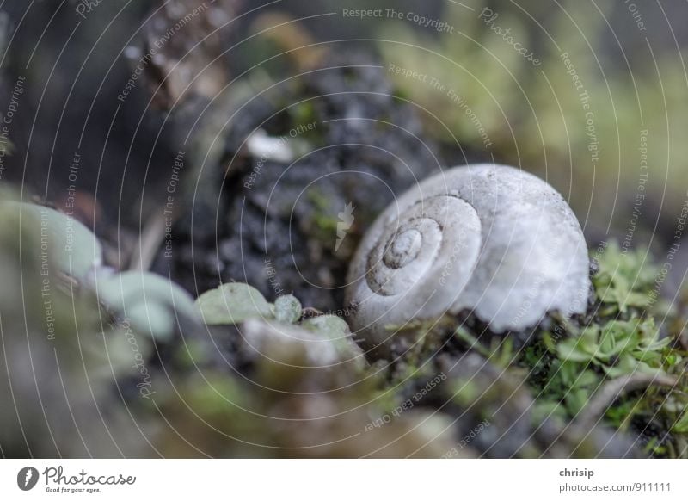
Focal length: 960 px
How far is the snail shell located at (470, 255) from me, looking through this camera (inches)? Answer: Depth: 3.0 inches.
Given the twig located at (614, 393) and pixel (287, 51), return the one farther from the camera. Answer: Looks like pixel (287, 51).
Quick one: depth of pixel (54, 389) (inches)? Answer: That's 2.5 inches.
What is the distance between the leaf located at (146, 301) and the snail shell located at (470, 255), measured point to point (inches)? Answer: Approximately 1.1 inches.
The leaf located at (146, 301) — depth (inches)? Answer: 3.1 inches or so.
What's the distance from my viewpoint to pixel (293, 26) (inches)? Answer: Roughly 3.9 inches.
